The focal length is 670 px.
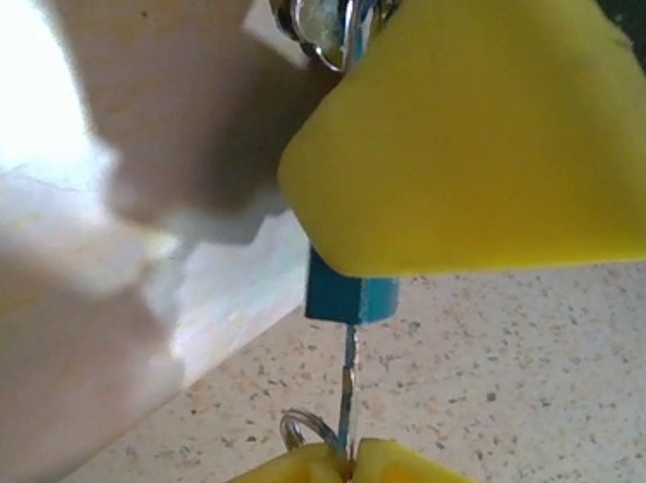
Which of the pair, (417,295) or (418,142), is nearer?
(418,142)

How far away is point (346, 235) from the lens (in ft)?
0.24

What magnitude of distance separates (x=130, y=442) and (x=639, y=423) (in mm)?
195

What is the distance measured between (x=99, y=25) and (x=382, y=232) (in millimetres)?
36

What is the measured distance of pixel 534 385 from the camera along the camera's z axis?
0.815ft

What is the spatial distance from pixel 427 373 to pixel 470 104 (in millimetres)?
181

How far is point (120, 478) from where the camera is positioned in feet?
0.57

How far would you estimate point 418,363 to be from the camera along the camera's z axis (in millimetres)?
232

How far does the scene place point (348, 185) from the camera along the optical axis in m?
0.07

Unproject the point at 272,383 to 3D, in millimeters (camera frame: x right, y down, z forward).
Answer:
(-15, 43, 205)

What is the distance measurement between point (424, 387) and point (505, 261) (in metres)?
0.17

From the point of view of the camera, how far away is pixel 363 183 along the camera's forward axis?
69mm

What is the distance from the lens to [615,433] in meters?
0.25

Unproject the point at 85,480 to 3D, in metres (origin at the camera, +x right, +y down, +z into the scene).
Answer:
(-0.060, 0.060, 0.170)

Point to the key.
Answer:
[344, 397]

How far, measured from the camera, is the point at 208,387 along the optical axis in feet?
0.64

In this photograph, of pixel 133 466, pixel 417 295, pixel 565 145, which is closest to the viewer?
pixel 565 145

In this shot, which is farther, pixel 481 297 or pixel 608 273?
pixel 608 273
